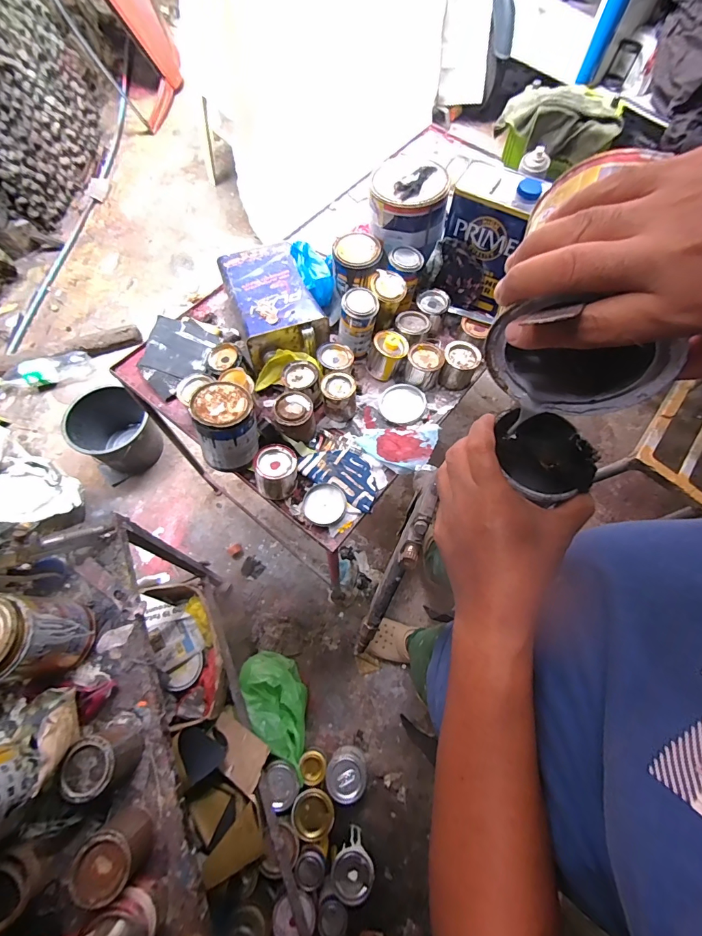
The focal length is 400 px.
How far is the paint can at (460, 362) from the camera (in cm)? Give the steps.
Edge pixels: (459, 340), (459, 391)
Physical size: about 10.6 cm
Size in pixels = 391 - 340 = 51 px
Depth = focal length * physical size / size in pixels = 400 * 10.6 / 51 = 83.1 cm
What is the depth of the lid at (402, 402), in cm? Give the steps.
Edge pixels: (377, 405), (427, 405)
Physical size: about 10.1 cm
Size in pixels = 427 - 377 = 50 px
Depth = focal length * physical size / size in pixels = 400 * 10.1 / 50 = 80.8 cm
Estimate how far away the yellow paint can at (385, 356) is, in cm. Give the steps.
Edge pixels: (394, 331), (379, 381)
Physical size: about 11.1 cm
Size in pixels = sqrt((394 - 379)^2 + (381 - 331)^2) = 52 px
Depth = focal length * physical size / size in pixels = 400 * 11.1 / 52 = 85.4 cm
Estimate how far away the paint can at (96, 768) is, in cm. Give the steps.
Edge pixels: (57, 785), (143, 734)
Physical size: about 13.1 cm
Size in pixels = sqrt((143 - 57)^2 + (785 - 734)^2) = 100 px
Depth = focal length * physical size / size in pixels = 400 * 13.1 / 100 = 52.4 cm
